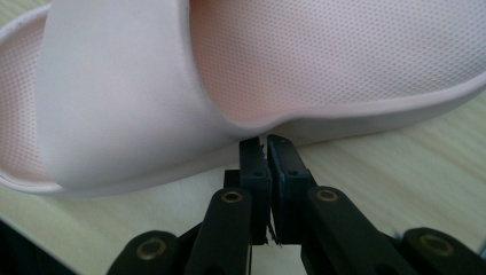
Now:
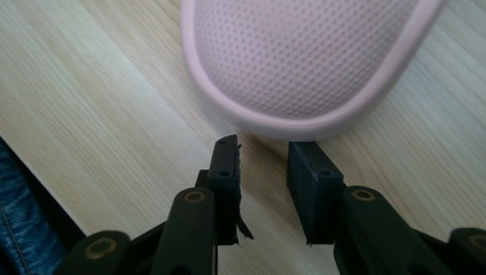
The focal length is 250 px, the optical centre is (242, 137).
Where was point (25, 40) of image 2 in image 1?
out of view
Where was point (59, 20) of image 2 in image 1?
out of view
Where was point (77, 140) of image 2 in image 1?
out of view
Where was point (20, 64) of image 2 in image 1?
out of view
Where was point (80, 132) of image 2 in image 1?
out of view
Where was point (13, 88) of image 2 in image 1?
out of view
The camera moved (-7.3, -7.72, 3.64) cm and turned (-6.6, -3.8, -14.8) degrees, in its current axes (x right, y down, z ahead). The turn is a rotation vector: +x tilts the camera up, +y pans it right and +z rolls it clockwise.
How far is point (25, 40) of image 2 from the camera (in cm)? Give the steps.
Match in image 1: out of view, so can't triangulate
Depth ~ 12.6 cm
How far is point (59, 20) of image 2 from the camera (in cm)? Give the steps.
Match in image 1: out of view, so can't triangulate
Depth ~ 12.2 cm
